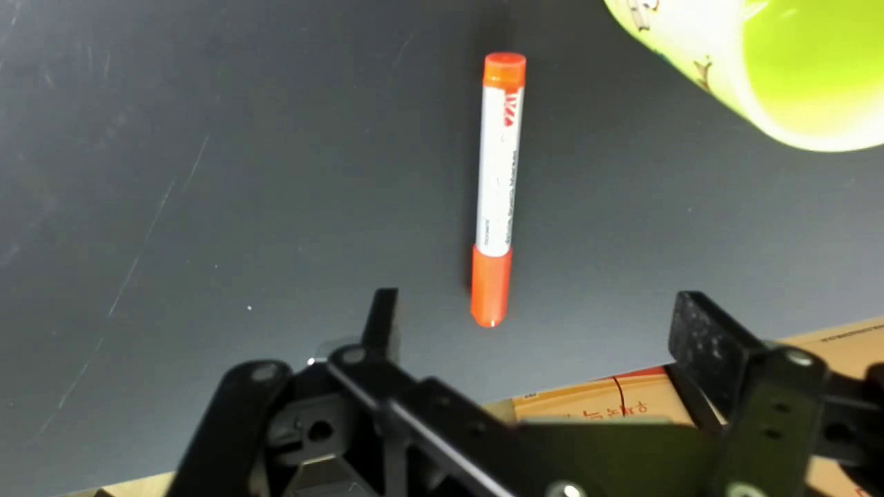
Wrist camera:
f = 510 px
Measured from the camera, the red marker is 22.4cm away.
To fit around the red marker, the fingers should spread 1.7cm.
